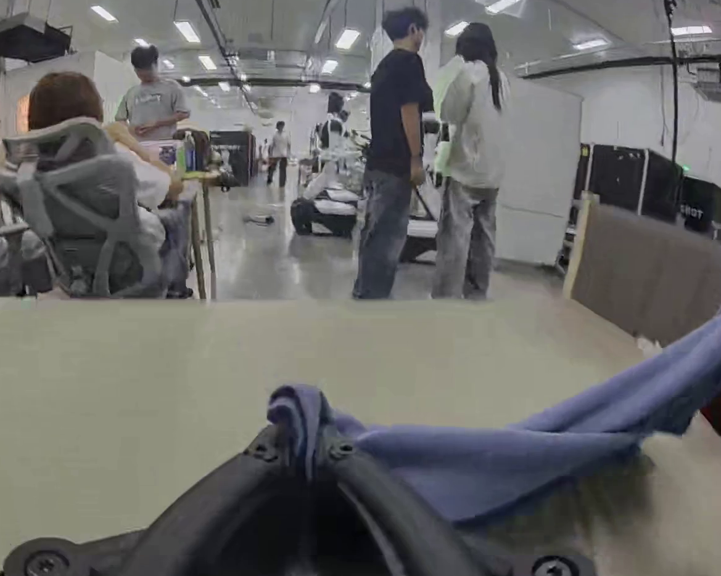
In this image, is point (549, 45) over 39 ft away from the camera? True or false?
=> false
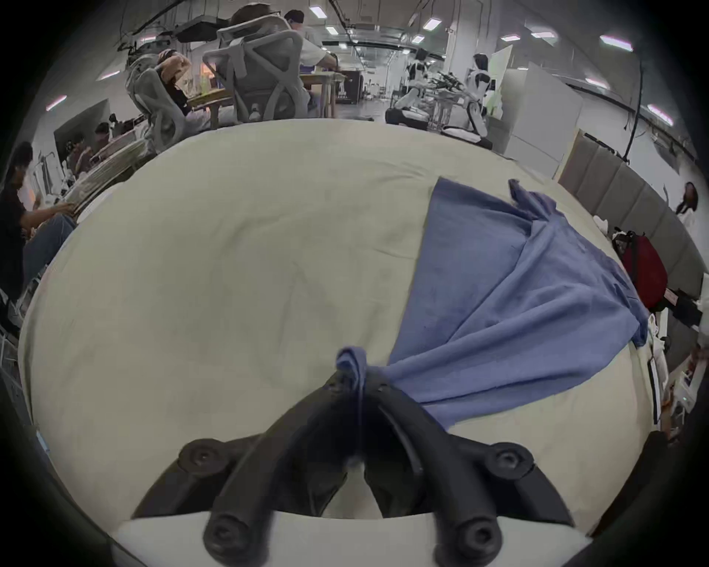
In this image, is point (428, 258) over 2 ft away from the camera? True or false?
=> false
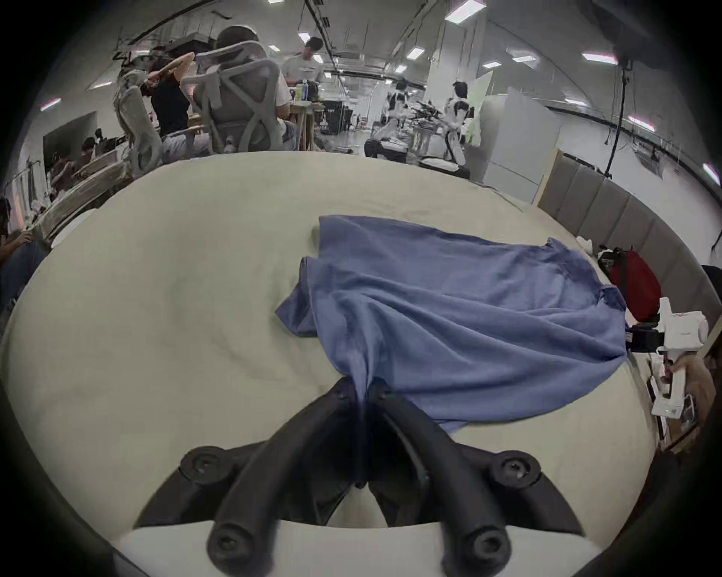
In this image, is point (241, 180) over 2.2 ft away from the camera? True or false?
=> false
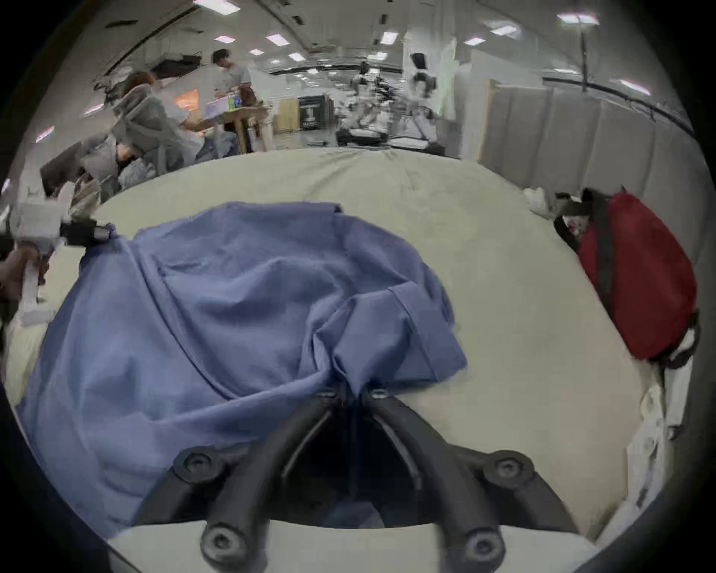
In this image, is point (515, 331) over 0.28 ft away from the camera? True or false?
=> true
